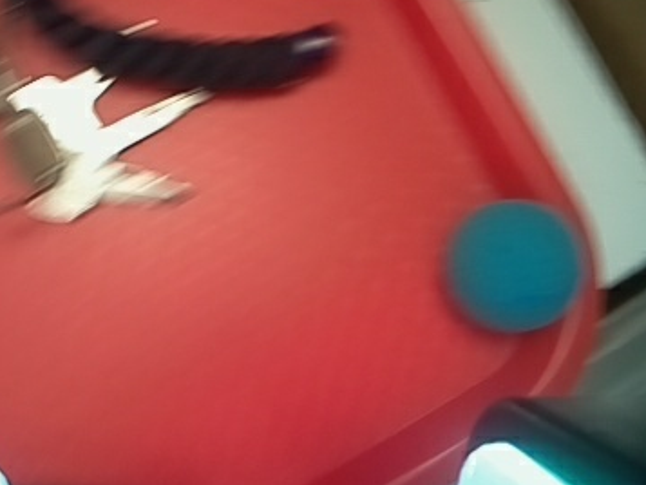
**How much distance separates the camera from pixel (531,272)? I need it in mm. Tell me briefly.**
Pixel (531,272) is at a depth of 190 mm.

**Give me the depth of pixel (458,160). I need it in mm. Tell me briefly.**
Pixel (458,160) has a depth from the camera of 221 mm.

**I want to know how far pixel (57,69) is from the camera. I need it in mm. Tell me briefly.**
The distance from the camera to pixel (57,69) is 198 mm.

**please estimate depth for pixel (357,304)
I need it in mm. Tell me briefly.**
The distance from the camera to pixel (357,304) is 210 mm.

